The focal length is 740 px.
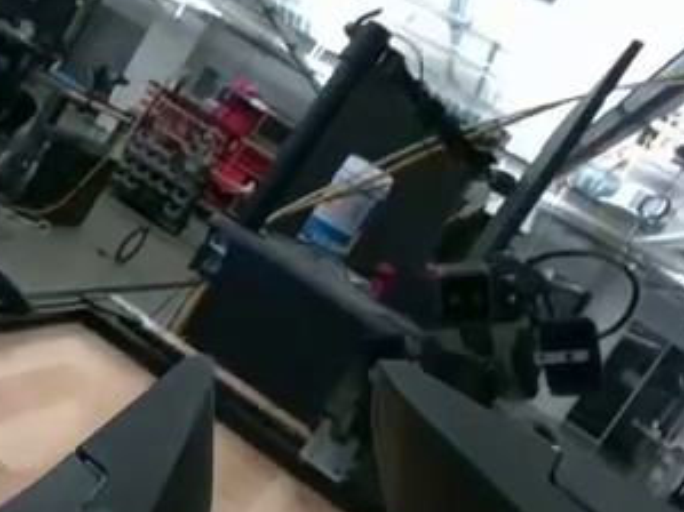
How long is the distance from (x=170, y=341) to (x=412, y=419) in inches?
23.48

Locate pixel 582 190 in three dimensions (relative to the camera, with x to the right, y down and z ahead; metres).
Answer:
(1.217, -0.335, 4.065)

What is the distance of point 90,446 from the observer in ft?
0.242

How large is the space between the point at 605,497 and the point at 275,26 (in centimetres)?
421.3

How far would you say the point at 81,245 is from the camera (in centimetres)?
325.5

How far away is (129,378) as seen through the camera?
568mm

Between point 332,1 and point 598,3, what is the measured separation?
1313mm

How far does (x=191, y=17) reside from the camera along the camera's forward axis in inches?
161.28

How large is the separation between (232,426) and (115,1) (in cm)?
380.6

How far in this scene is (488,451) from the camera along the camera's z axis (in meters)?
0.078

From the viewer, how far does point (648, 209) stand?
4078 mm

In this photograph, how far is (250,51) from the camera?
13.268 feet

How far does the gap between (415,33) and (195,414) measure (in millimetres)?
4207

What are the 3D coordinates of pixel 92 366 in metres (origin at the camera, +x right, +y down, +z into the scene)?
(-0.192, 0.086, 0.548)

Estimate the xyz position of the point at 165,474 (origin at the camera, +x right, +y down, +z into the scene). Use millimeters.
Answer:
(-17, 21, 68)

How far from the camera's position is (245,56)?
4.042m

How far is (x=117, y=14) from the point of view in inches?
146.72

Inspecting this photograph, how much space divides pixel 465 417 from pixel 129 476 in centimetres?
3.9
